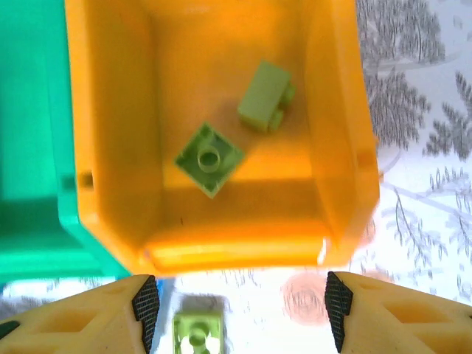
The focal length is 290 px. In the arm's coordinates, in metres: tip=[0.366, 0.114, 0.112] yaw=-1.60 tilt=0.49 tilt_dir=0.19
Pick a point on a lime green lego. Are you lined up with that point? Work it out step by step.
Lime green lego: at (210, 158)
Going straight down, the gripper lands at: (252, 250)
Offset right in the image ≈ -0.024 m
Offset up in the image ≈ 0.050 m
Image right, in the arm's axes = (cos(yaw), sin(yaw)) = (cos(-1.60), sin(-1.60)) = (-0.029, -1.000)
Image up, in the arm's axes = (-sin(yaw), cos(yaw)) = (1.000, -0.029)
Move = offset right * image right + offset up * image up = -0.024 * (-0.029, -1.000) + 0.050 * (1.000, -0.029) = (0.051, 0.023) m
Goal = tip + move = (0.366, 0.114) + (0.051, 0.023) = (0.417, 0.137) m
Length of the move = sqrt(0.051^2 + 0.023^2) = 0.056 m
Lined up (within 0.02 m)? 0.056 >= 0.02, so no
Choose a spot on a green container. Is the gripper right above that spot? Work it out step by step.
Green container: at (38, 193)
Going straight down, the gripper lands at: (252, 250)
Offset right in the image ≈ -0.156 m
Offset up in the image ≈ 0.031 m
Image right, in the arm's axes = (cos(yaw), sin(yaw)) = (cos(-1.60), sin(-1.60)) = (-0.029, -1.000)
Image up, in the arm's axes = (-sin(yaw), cos(yaw)) = (1.000, -0.029)
Move = offset right * image right + offset up * image up = -0.156 * (-0.029, -1.000) + 0.031 * (1.000, -0.029) = (0.036, 0.155) m
Goal = tip + move = (0.366, 0.114) + (0.036, 0.155) = (0.402, 0.269) m
Length of the move = sqrt(0.036^2 + 0.155^2) = 0.159 m
Lined up (within 0.02 m)? 0.159 >= 0.02, so no
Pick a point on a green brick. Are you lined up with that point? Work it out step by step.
Green brick: at (202, 327)
Going straight down, the gripper lands at: (252, 250)
Offset right in the image ≈ -0.037 m
Offset up in the image ≈ -0.059 m
Image right, in the arm's axes = (cos(yaw), sin(yaw)) = (cos(-1.60), sin(-1.60)) = (-0.029, -1.000)
Image up, in the arm's axes = (-sin(yaw), cos(yaw)) = (1.000, -0.029)
Move = offset right * image right + offset up * image up = -0.037 * (-0.029, -1.000) + (-0.059) * (1.000, -0.029) = (-0.058, 0.039) m
Goal = tip + move = (0.366, 0.114) + (-0.058, 0.039) = (0.308, 0.153) m
Length of the move = sqrt((-0.058)^2 + 0.039^2) = 0.070 m
Lined up (within 0.02 m)? 0.070 >= 0.02, so no
